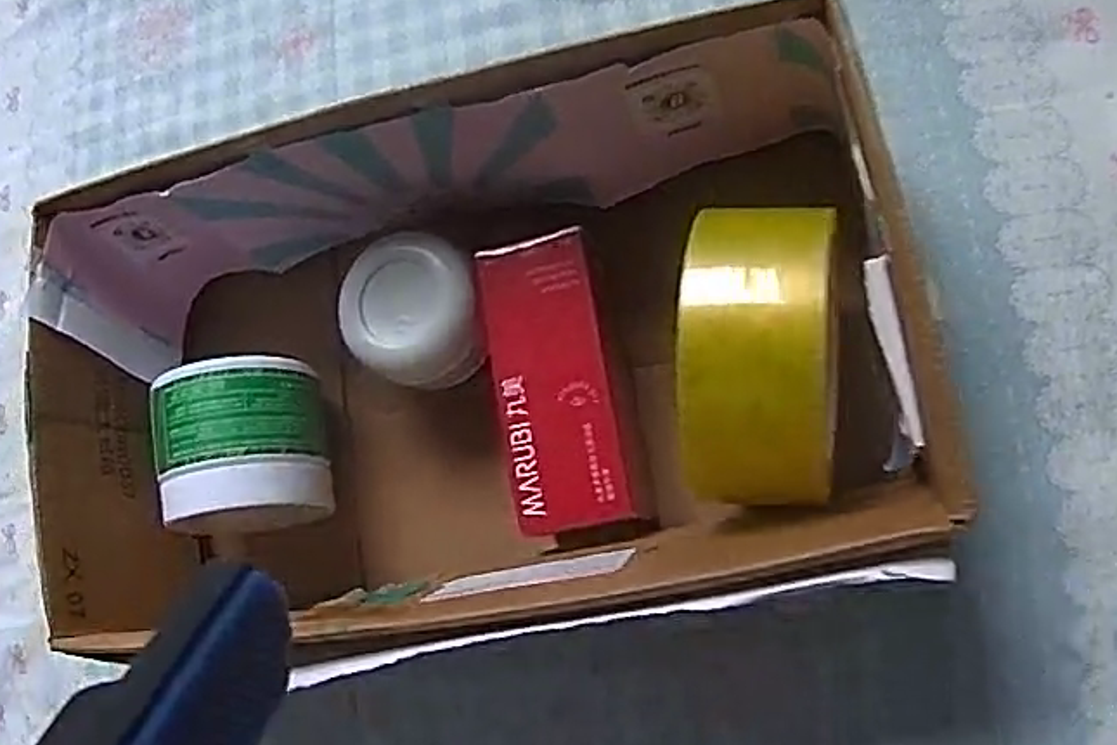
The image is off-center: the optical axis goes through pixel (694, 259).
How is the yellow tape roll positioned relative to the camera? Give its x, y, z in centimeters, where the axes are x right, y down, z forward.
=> (1.6, 2.5, 29.6)
